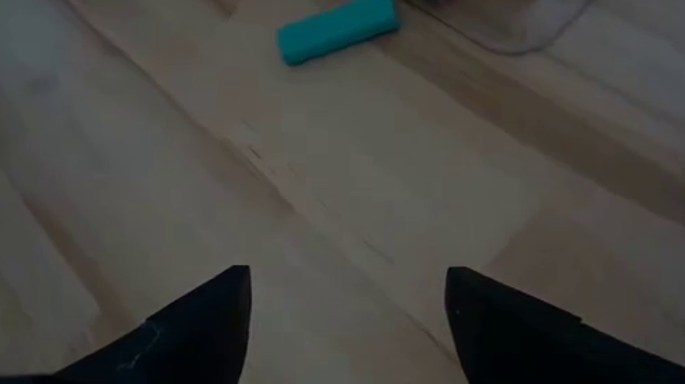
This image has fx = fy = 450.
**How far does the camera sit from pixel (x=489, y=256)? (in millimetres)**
Around 241 millimetres

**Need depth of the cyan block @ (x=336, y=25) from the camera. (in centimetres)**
Around 28.5 centimetres

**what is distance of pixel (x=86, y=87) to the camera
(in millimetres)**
Around 344 millimetres

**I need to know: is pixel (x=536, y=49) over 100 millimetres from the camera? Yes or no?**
Yes

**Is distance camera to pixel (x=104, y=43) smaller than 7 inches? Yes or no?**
No

